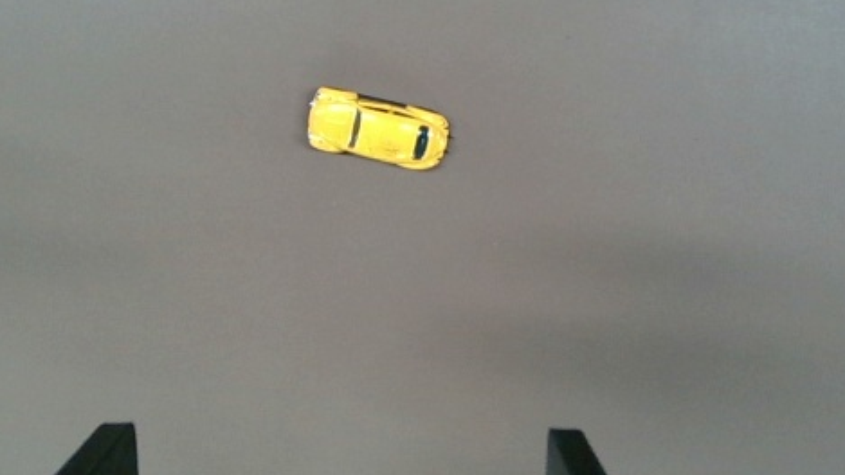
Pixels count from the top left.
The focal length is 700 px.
Question: Distance between end-effector fingertips and the yellow beetle car @ column 386, row 132?
Answer: 361 millimeters

